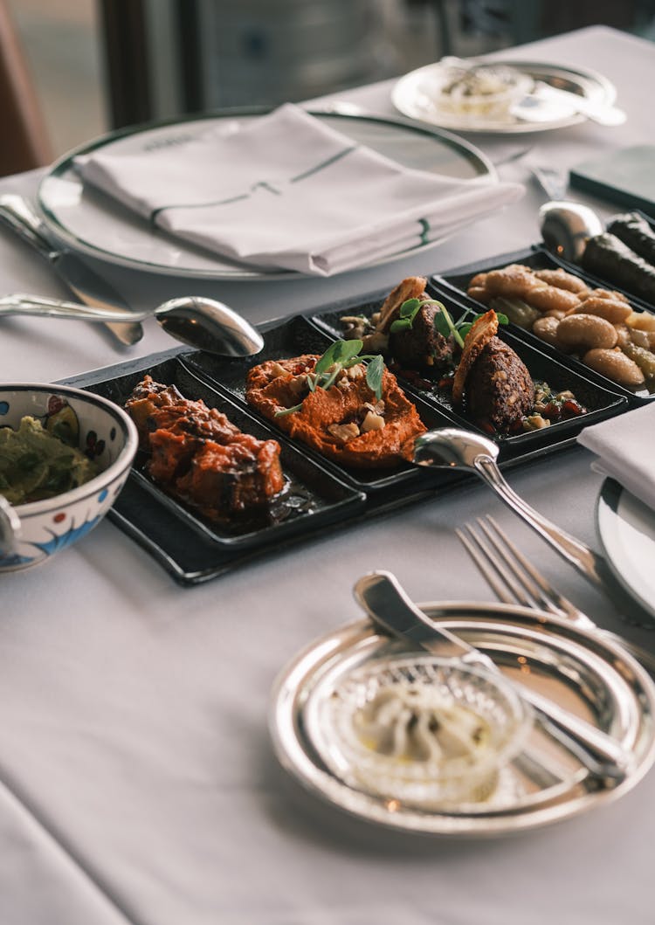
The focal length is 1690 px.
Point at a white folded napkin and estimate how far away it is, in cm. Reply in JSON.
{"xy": [290, 192], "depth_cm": 106.6}
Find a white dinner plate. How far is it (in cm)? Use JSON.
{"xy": [178, 258], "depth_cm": 100.5}
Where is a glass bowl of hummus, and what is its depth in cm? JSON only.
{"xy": [419, 729], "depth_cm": 64.6}
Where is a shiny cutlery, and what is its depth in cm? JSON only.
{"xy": [454, 646], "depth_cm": 69.5}
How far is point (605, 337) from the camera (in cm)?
91.1
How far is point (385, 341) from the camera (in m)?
0.926
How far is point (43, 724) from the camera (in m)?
0.699
